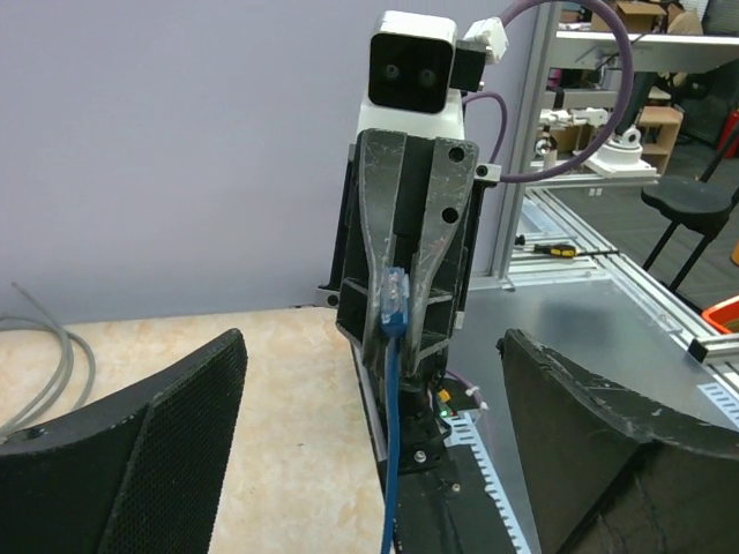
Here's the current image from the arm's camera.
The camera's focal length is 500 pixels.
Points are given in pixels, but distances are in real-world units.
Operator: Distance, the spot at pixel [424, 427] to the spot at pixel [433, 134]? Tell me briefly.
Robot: Around 17.0 inches, point to point.
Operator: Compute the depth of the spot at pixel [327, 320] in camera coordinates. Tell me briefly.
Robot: It's roughly 32.1 inches from the lens.
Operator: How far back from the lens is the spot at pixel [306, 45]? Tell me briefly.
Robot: 27.0 inches from the camera.
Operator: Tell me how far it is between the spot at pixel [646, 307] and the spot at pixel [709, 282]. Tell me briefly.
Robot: Best guess: 78.9 inches.
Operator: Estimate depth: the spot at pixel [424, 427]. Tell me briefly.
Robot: 23.8 inches or so.
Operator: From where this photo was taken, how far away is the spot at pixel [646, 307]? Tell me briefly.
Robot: It's roughly 34.0 inches from the lens.
